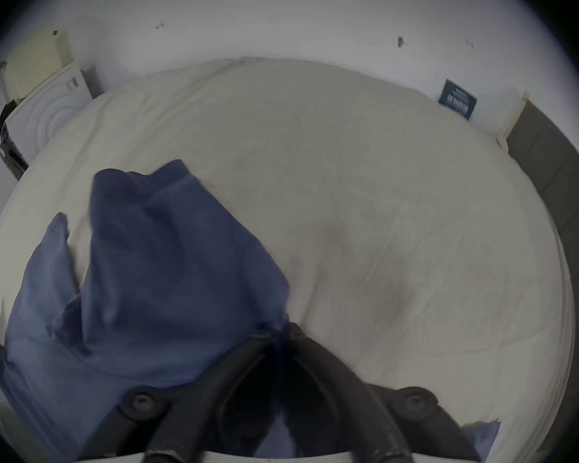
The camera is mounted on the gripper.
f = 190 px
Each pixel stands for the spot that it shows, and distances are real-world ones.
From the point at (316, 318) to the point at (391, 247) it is 82 millimeters.
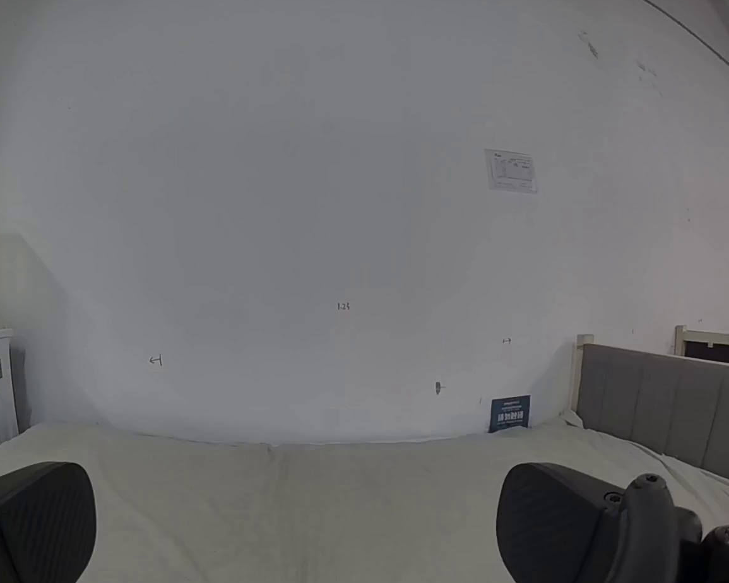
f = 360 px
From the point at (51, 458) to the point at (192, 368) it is 552 millimeters.
